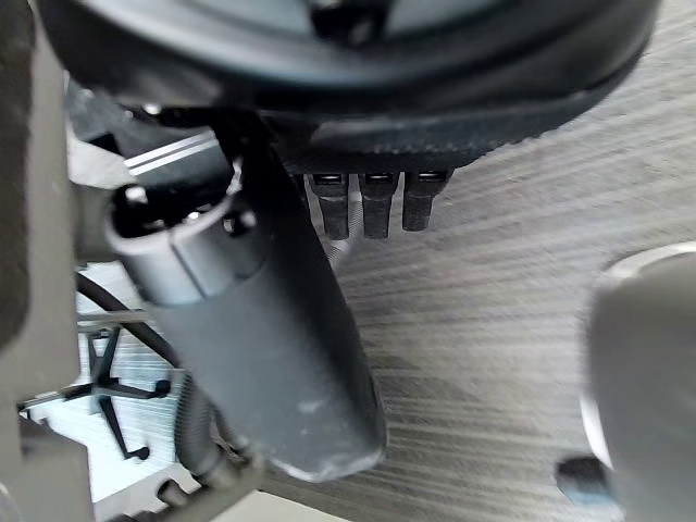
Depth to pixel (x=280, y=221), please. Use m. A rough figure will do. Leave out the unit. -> 0.06
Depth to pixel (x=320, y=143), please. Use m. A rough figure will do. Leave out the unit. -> 0.07
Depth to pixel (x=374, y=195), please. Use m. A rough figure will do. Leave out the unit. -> 0.14
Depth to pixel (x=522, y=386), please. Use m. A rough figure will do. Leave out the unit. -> 0.55
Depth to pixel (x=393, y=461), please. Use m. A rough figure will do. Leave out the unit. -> 0.68
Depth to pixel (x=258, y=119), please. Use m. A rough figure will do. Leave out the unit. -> 0.06
